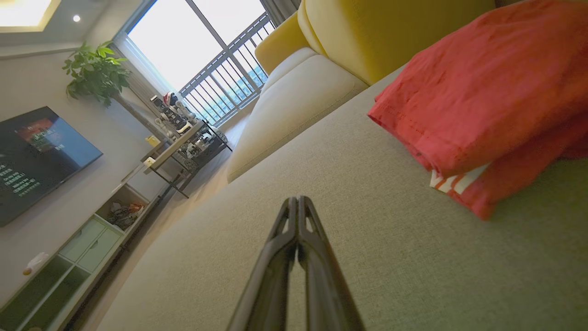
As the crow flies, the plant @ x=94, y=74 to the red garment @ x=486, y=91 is 13 ft.
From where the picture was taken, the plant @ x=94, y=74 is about 9 ft away.
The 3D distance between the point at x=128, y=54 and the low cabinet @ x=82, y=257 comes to 11 ft.
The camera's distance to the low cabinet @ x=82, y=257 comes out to 6 ft.
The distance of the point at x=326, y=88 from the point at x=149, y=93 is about 13 ft.
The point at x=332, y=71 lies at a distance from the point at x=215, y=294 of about 3 ft.
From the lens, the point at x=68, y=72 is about 9 ft away.
